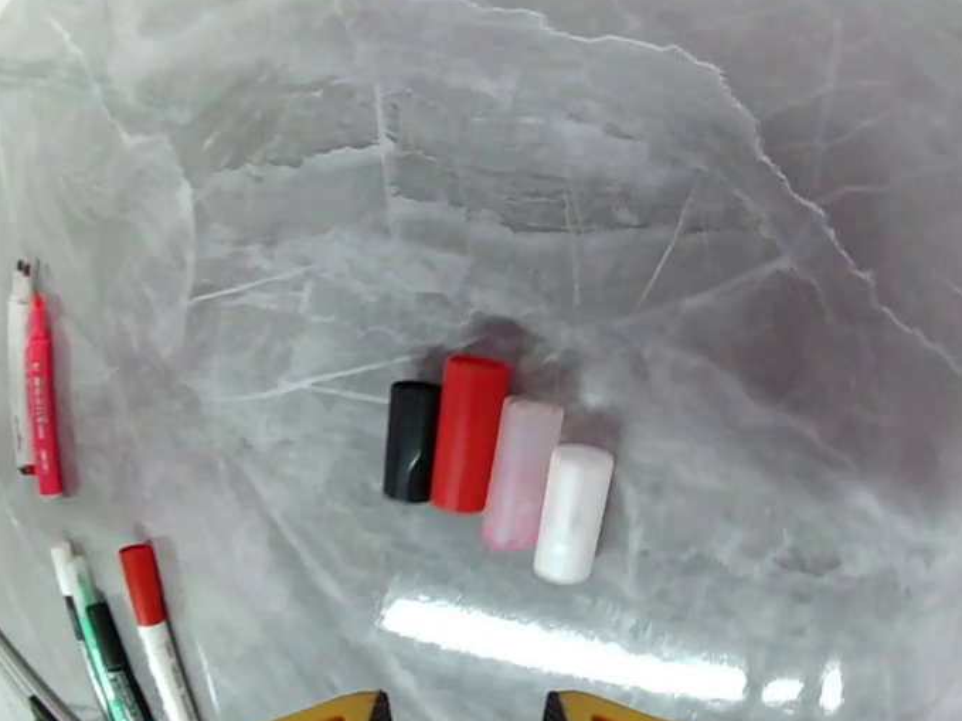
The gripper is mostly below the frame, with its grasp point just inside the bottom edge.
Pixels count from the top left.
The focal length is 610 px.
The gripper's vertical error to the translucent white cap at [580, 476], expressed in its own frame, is 0.4 inches up.
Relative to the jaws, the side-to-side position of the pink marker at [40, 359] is 9.7 inches to the left.
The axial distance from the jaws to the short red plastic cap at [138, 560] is 5.1 inches.
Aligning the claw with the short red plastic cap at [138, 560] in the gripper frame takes 6.1 inches to the left and 3.4 inches down.
